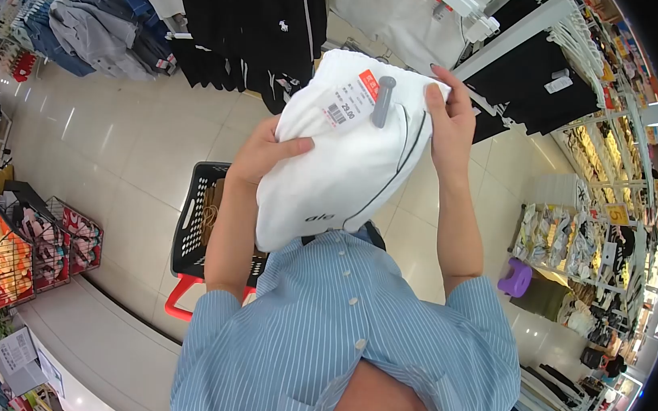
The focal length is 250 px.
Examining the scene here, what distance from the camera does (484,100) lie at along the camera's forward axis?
59.9 centimetres

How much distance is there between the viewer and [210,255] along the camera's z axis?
1.134ft

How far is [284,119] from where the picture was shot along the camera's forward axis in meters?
0.27

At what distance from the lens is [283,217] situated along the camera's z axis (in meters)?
0.35

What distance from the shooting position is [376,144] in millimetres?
279

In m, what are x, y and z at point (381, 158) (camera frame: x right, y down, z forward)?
(0.064, -0.057, 0.289)

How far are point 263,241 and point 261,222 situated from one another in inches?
1.87

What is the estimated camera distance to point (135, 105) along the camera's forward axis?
3.930 ft

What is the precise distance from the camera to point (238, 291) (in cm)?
38.2

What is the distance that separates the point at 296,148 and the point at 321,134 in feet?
0.11

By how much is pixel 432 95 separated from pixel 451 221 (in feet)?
0.60

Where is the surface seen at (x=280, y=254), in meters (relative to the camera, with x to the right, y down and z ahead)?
(-0.108, 0.109, 0.542)

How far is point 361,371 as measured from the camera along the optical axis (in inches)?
7.00

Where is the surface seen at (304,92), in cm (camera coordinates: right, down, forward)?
(-2.5, -12.6, 25.4)

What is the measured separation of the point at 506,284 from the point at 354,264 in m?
2.05

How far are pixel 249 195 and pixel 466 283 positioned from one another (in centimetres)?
36.4

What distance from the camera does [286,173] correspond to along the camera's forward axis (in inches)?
11.86
